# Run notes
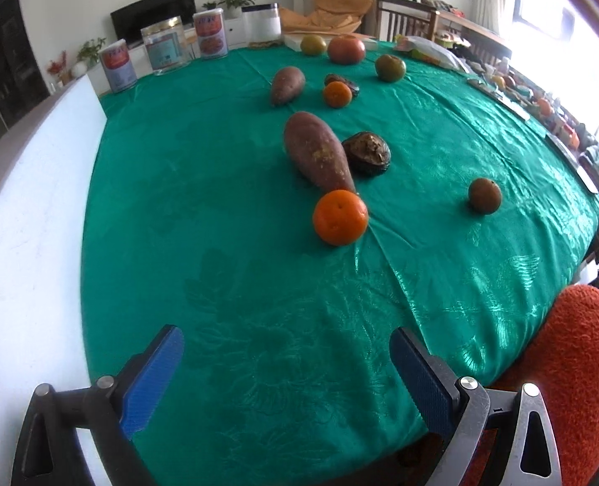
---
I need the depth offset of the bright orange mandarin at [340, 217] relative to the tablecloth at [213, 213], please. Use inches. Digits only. -1.2
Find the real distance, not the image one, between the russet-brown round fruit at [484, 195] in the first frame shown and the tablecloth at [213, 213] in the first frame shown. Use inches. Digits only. 8.4
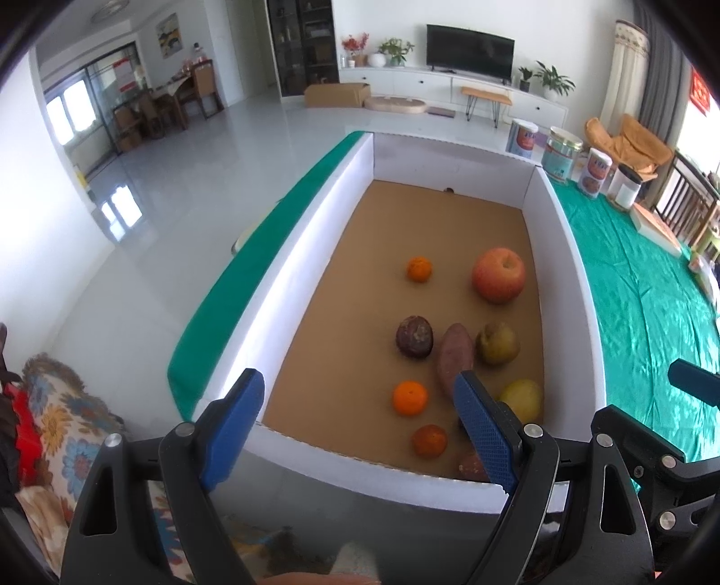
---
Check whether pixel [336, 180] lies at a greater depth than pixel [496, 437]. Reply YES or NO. YES
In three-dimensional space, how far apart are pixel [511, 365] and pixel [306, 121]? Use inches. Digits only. 101.1
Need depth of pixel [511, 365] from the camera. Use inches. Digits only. 10.3
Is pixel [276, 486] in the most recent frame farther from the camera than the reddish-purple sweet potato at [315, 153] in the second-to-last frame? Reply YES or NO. YES
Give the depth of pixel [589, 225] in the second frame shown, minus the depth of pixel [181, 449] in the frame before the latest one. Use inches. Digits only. 12.3
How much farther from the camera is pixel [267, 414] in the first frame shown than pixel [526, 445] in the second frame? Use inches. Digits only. 1.7
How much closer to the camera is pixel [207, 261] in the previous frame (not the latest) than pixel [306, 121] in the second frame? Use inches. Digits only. 77.3
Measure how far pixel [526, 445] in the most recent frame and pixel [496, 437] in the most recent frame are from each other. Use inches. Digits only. 0.4
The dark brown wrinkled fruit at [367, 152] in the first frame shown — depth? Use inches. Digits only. 7.1
